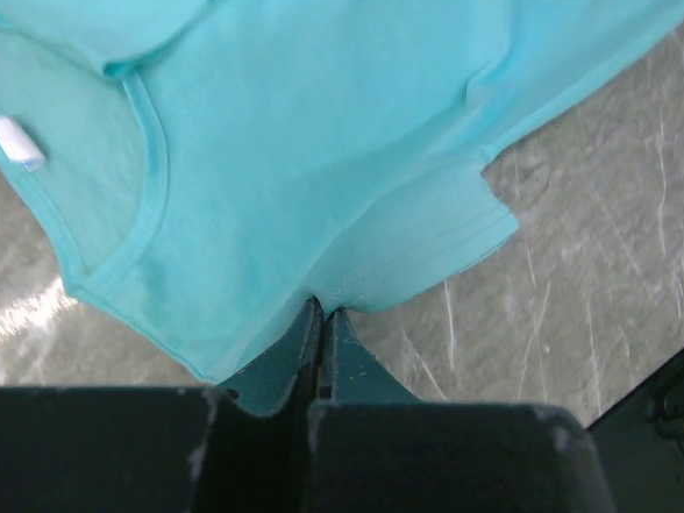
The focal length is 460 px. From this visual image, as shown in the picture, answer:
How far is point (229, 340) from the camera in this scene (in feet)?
0.937

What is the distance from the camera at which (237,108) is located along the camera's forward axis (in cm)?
28.8

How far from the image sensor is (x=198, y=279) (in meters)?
0.283

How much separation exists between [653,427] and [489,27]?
351mm

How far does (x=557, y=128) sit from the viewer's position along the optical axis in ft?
1.204

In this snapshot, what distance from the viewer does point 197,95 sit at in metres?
0.281

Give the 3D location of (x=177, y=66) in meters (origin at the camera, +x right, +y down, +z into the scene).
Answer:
(-0.101, -0.116, 0.279)

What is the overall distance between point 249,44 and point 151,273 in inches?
6.21

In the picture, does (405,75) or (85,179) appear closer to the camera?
(85,179)

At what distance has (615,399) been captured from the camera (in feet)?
1.203

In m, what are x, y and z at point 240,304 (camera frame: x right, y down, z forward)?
(-0.064, 0.030, 0.289)

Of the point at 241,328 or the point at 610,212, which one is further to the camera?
the point at 610,212

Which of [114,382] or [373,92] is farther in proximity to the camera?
[373,92]

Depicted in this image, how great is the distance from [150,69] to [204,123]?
0.144 ft

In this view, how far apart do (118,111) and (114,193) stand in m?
0.049

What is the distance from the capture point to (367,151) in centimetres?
31.6

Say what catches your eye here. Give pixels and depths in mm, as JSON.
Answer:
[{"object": "small white neck label", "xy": [13, 143], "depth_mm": 246}]

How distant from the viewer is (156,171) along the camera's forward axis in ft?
0.901
